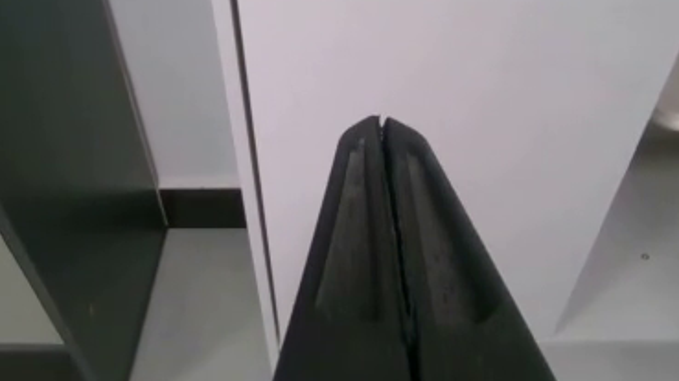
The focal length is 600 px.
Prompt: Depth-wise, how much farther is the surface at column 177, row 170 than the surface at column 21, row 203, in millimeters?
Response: approx. 312 millimeters

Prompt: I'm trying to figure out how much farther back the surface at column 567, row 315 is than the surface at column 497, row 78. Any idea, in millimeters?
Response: approx. 226 millimeters

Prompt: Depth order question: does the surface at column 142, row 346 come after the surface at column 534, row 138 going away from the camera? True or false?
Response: true

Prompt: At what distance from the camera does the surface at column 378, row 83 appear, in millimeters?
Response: approx. 339 millimeters

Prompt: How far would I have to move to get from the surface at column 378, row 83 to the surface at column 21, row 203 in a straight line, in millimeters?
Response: approx. 282 millimeters

